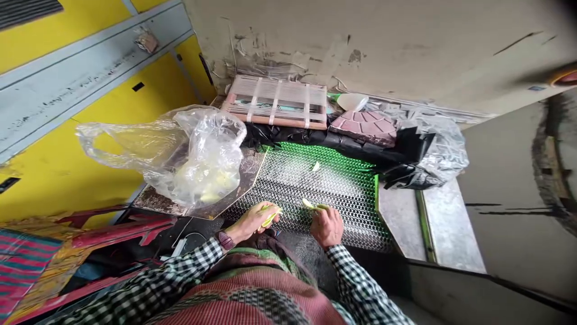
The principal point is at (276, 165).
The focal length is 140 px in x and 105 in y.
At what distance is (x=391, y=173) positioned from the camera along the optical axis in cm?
46.6

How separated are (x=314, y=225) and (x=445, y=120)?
63.0cm

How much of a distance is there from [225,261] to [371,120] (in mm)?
626

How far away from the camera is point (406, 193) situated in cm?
50.6

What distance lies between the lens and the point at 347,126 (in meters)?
0.401

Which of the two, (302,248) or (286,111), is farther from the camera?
(302,248)

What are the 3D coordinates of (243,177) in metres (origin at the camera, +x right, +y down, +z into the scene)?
(-0.113, 0.054, 0.482)

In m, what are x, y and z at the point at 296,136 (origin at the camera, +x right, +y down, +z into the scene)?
(0.056, -0.107, 0.402)

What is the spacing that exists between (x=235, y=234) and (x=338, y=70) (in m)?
0.640

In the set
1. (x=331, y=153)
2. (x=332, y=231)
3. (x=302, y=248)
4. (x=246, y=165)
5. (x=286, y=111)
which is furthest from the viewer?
(x=302, y=248)

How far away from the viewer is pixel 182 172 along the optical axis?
0.961 feet

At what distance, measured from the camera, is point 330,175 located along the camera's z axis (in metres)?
0.542

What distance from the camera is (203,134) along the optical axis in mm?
291

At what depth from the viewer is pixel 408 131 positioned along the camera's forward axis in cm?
37.3

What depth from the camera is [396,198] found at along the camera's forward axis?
1.610 feet

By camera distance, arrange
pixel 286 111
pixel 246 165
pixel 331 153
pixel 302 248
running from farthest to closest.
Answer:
1. pixel 302 248
2. pixel 331 153
3. pixel 246 165
4. pixel 286 111

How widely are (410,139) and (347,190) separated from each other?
0.275 metres

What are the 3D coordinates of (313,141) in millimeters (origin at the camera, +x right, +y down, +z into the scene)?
(105, -92, 407)

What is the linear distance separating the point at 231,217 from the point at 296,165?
32.8 cm

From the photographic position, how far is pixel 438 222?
45.3 centimetres

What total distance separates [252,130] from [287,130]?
9.9 cm

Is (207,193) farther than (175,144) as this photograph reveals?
No
